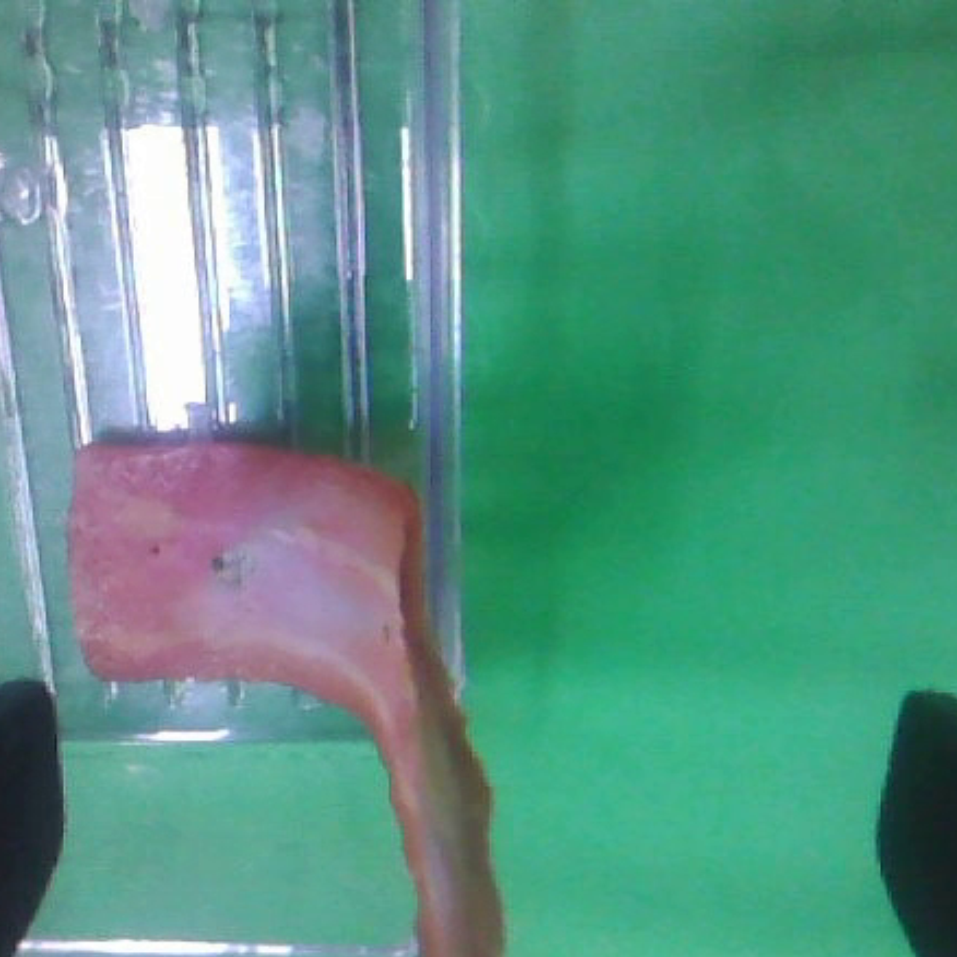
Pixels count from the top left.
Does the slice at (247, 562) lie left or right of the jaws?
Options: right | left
left
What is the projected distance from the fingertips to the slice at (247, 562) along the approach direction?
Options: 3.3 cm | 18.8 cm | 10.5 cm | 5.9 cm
5.9 cm
